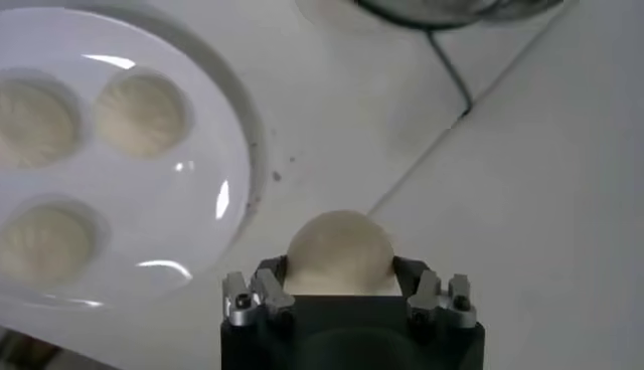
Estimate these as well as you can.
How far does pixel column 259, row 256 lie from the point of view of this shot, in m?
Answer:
0.470
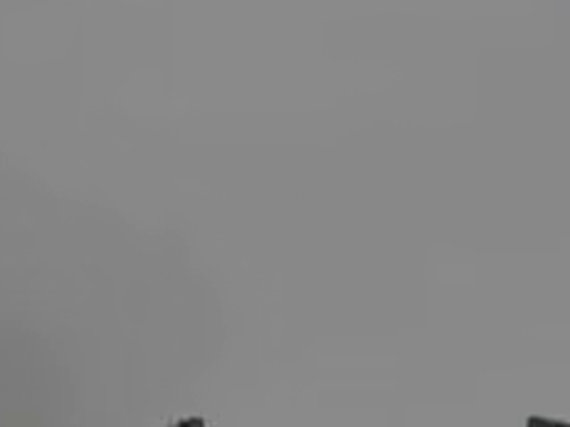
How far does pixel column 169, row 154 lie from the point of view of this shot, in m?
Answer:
0.685
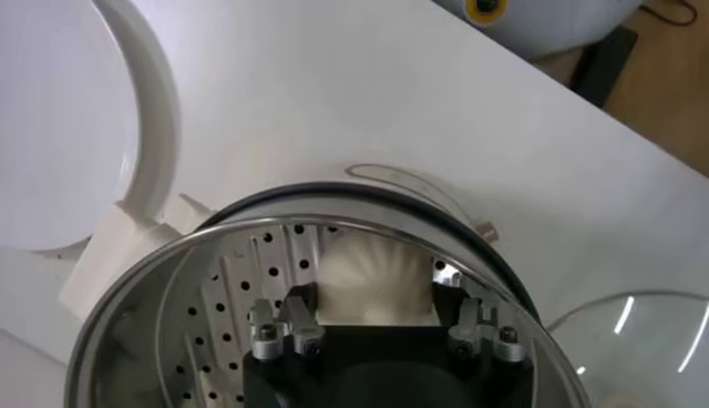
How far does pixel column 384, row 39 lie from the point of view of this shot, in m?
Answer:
0.336
